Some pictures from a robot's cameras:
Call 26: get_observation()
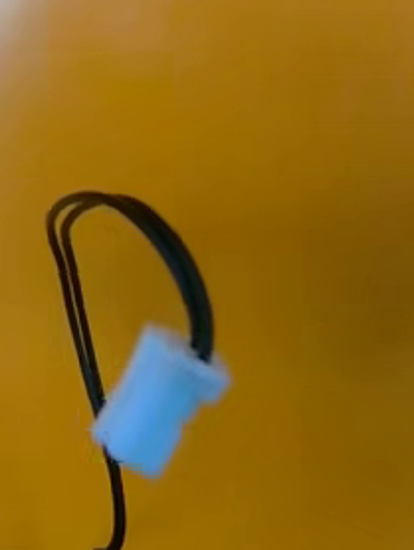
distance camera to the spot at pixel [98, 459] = 9.7 cm.
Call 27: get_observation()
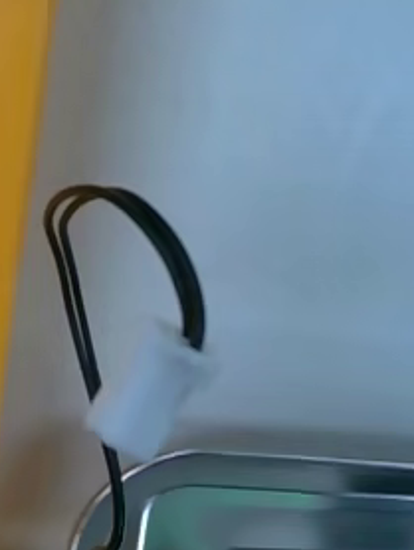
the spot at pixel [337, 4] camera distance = 23.4 cm.
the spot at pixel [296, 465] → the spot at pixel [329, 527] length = 5.6 cm.
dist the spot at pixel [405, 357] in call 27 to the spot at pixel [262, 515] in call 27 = 7.4 cm.
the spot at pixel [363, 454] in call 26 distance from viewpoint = 10.1 cm.
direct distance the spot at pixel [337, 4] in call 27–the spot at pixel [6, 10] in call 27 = 11.4 cm.
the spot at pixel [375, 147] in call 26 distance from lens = 9.4 cm.
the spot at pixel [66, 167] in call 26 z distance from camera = 9.1 cm.
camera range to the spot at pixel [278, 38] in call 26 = 9.1 cm.
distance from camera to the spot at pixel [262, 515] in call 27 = 27.5 cm.
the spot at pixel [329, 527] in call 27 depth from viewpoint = 28.2 cm.
